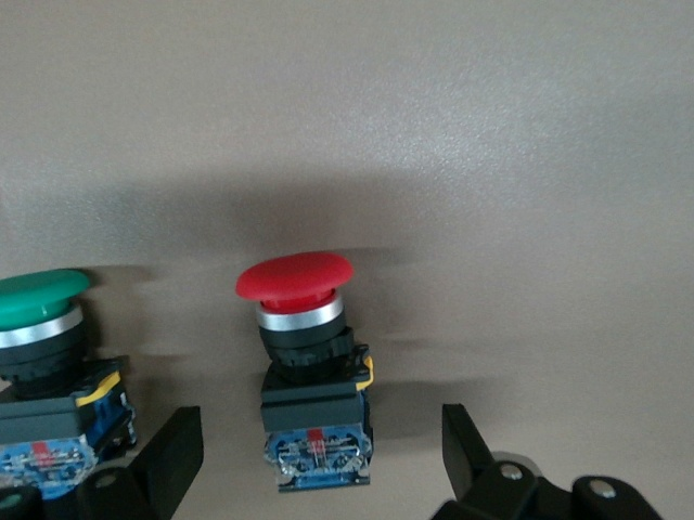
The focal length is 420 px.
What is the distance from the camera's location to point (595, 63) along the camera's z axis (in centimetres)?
14.6

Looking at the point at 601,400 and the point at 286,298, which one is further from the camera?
the point at 601,400

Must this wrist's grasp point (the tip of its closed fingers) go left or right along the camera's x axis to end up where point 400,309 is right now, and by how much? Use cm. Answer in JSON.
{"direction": "right", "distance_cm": 3.1}

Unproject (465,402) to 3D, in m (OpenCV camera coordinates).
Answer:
(0.048, 0.058, 0.173)

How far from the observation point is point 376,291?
0.17m

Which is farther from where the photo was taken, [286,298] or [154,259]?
[154,259]

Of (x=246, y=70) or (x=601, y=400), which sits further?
(x=601, y=400)

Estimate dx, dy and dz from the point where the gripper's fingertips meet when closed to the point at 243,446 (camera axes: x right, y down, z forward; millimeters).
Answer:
(-35, 20, 15)

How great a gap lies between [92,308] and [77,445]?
5.1 centimetres

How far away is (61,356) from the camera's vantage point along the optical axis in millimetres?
149

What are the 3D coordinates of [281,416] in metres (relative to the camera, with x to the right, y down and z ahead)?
(-0.024, 0.054, 0.145)

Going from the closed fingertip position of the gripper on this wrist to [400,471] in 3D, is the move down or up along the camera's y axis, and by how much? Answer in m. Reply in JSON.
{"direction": "down", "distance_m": 0.031}

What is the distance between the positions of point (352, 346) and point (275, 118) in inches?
3.46

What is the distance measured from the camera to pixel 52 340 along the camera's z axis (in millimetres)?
146

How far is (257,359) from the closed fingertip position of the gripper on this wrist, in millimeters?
34

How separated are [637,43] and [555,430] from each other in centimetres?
15.0

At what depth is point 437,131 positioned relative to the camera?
5.98 inches

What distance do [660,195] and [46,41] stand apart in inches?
9.08

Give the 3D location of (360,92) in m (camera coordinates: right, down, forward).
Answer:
(0.004, -0.061, 0.150)

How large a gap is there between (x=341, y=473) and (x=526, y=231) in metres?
0.11

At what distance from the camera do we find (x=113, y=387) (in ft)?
0.54

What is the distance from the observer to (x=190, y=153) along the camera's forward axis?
155mm

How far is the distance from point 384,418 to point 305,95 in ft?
0.43

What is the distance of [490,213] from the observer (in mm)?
157

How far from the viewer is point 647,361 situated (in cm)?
16.7
